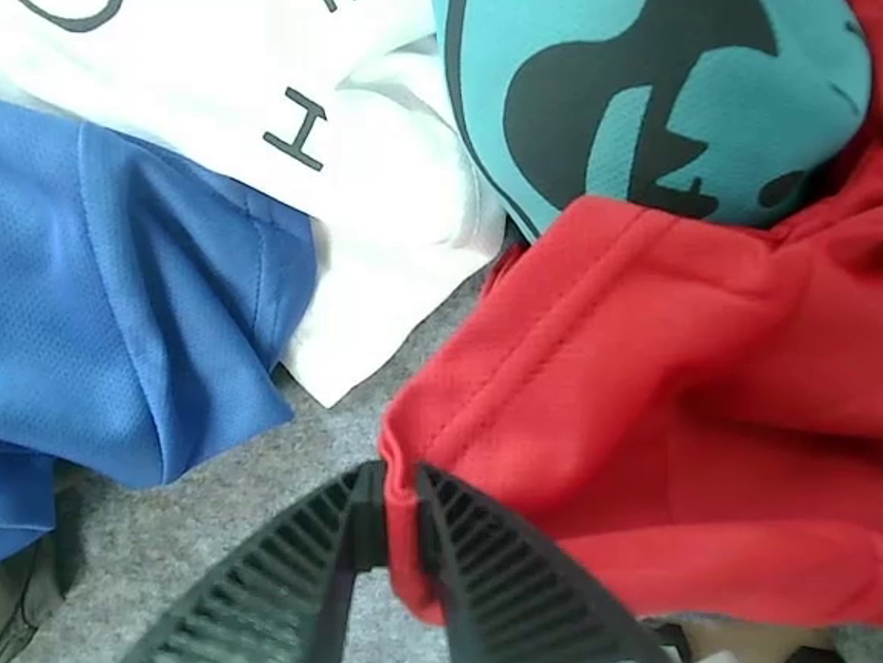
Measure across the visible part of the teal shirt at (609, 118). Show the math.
True size ≈ 8.5 cm
Endpoints: (456, 118), (865, 118)
Size in the image = 865 - 456 = 409 px
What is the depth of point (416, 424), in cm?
14.1
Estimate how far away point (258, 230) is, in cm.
19.2
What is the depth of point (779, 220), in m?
0.147
